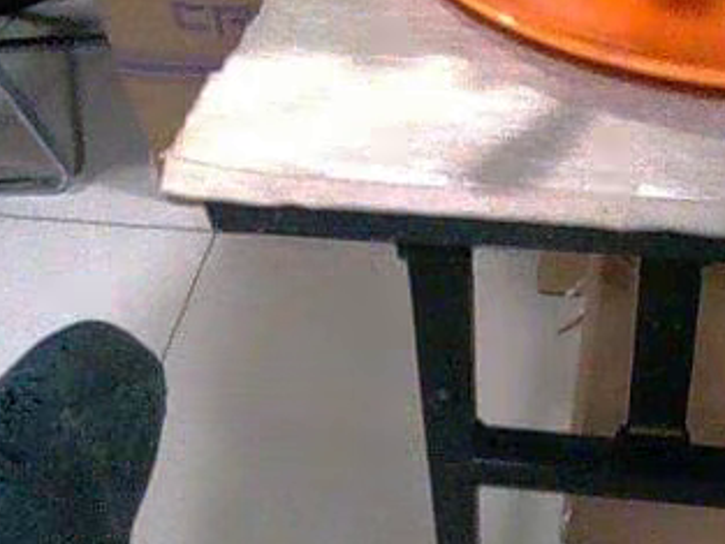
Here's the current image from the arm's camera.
Pixel (568, 128): more than 20 centimeters from the lens or not?
yep
If I'm looking through this camera, how far away is pixel (580, 38)?
26.0 centimeters.
Looking at this photo, what's the depth of pixel (66, 461)?
7.9 centimeters from the camera.
Give me the direct distance from pixel (603, 151) to pixel (478, 91).
Somewhere around 4.5 centimeters.
If you stretched a string from pixel (66, 461) straight to pixel (427, 218), how long would it be?
Around 17.4 centimeters.
Estimate the distance between the camera and pixel (427, 218).
Around 24.6 centimeters.
Could you estimate how far pixel (594, 241) is from the camera?
Roughly 23.9 centimeters.
what's the real distance pixel (594, 241) to pixel (568, 128)
Approximately 3.6 centimeters.
